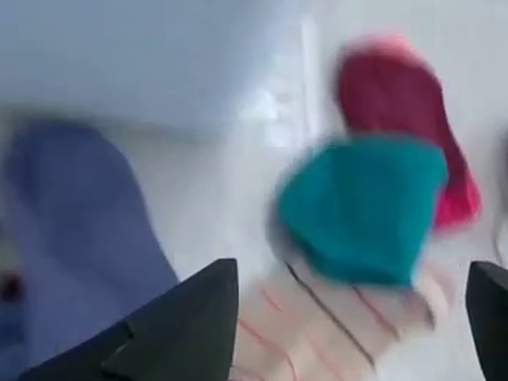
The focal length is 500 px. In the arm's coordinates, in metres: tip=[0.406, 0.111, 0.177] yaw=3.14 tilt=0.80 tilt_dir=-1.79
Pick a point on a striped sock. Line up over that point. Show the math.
Striped sock: at (337, 328)
Going straight down, the gripper lands at: (262, 362)
Offset right in the picture ≈ 0.041 m
Offset up in the picture ≈ 0.020 m
Picture right, in the arm's axes = (cos(yaw), sin(yaw)) = (cos(3.14), sin(3.14)) = (-1.000, 0.002)
Picture up, in the arm's axes = (-sin(yaw), cos(yaw)) = (-0.002, -1.000)
Move = offset right × picture right + offset up × picture up = 0.041 × (-1.000, 0.002) + 0.020 × (-0.002, -1.000) = (-0.041, -0.020) m
New position = tip + move = (0.406, 0.111) + (-0.041, -0.020) = (0.365, 0.091) m
Distance to move = √((-0.041)² + (-0.020)²) = 0.046 m
Lined up to begin with (within 0.02 m)? 0.046 ≥ 0.02, so no
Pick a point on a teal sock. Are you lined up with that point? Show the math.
Teal sock: at (361, 210)
Going straight down, the gripper lands at: (262, 362)
Offset right in the picture ≈ 0.047 m
Offset up in the picture ≈ 0.077 m
Picture right, in the arm's axes = (cos(yaw), sin(yaw)) = (cos(3.14), sin(3.14)) = (-1.000, 0.002)
Picture up, in the arm's axes = (-sin(yaw), cos(yaw)) = (-0.002, -1.000)
Move = offset right × picture right + offset up × picture up = 0.047 × (-1.000, 0.002) + 0.077 × (-0.002, -1.000) = (-0.047, -0.077) m
New position = tip + move = (0.406, 0.111) + (-0.047, -0.077) = (0.359, 0.034) m
Distance to move = √((-0.047)² + (-0.077)²) = 0.090 m
Lined up (within 0.02 m)? 0.090 ≥ 0.02, so no
